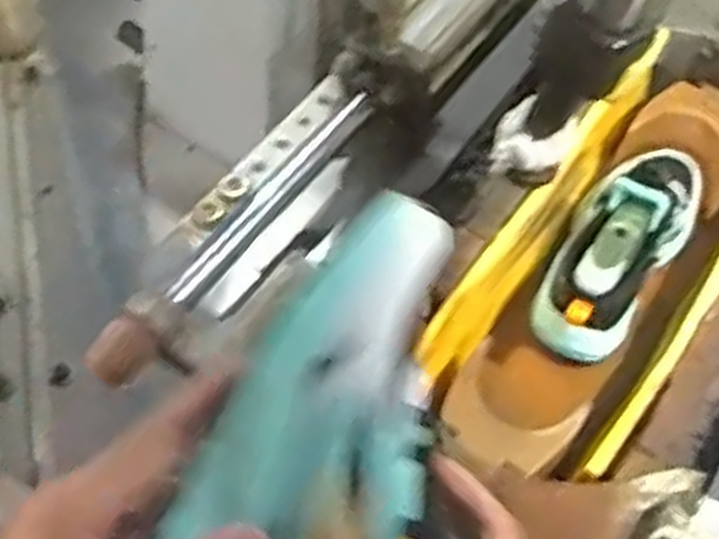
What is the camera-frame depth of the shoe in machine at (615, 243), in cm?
77.5
